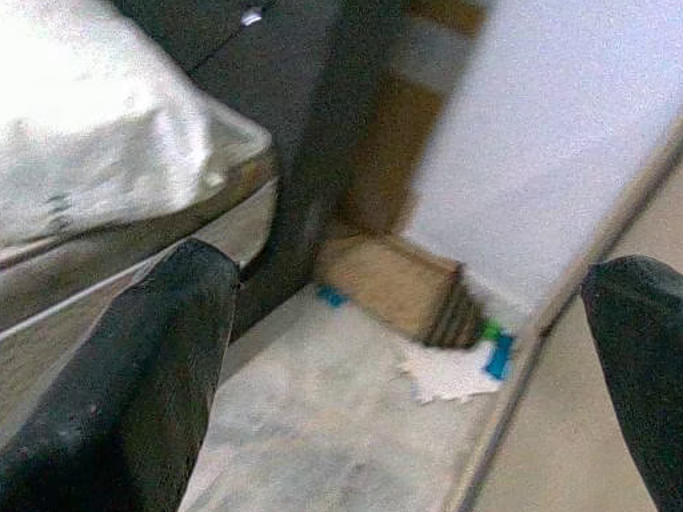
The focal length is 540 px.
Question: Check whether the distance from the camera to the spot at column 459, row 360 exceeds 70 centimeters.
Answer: yes

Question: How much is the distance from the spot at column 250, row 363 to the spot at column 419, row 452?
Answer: Close to 35.6 centimeters.

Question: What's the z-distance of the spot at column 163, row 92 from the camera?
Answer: 59.2 centimeters, roughly.

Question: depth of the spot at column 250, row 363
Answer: It's roughly 103.1 centimeters from the lens.

